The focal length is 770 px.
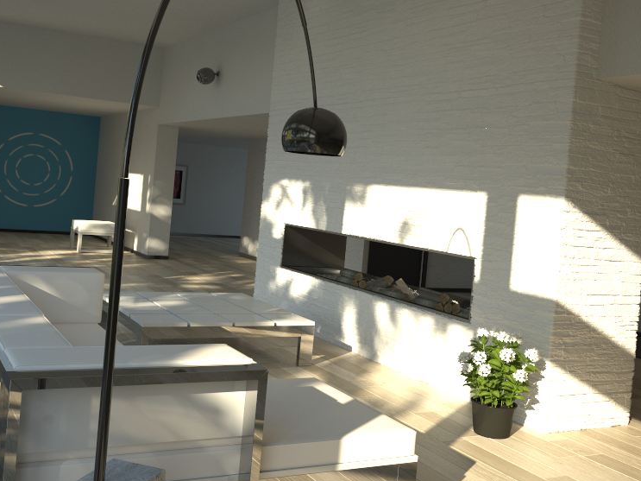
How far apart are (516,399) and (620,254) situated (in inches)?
40.1

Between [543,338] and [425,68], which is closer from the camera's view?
[543,338]

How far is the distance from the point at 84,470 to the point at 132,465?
1.24 feet

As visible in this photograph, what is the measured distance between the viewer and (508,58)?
460 centimetres

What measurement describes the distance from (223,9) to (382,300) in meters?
4.06

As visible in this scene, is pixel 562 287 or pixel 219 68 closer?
pixel 562 287

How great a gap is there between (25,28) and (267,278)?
5.32 m

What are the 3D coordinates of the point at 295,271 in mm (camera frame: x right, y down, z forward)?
(-223, 273, 6796)

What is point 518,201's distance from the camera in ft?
14.7

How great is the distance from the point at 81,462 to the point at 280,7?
5.79 metres

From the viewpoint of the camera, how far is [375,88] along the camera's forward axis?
19.0 ft

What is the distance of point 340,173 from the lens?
6193mm

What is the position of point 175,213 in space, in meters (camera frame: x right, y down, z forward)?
(-3.03, -0.56, 15.86)

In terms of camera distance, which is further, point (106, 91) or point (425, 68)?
point (106, 91)

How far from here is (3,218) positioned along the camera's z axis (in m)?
13.2

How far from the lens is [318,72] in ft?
21.6

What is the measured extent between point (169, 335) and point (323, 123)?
2.19m

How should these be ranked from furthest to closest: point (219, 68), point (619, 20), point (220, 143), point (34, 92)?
1. point (220, 143)
2. point (34, 92)
3. point (219, 68)
4. point (619, 20)

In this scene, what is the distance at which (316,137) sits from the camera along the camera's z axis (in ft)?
10.3

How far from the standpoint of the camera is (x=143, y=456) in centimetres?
235

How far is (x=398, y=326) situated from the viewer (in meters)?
5.45

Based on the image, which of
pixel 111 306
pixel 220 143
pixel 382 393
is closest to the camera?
pixel 111 306

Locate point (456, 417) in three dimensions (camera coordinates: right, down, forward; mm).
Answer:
(768, 997, 4434)
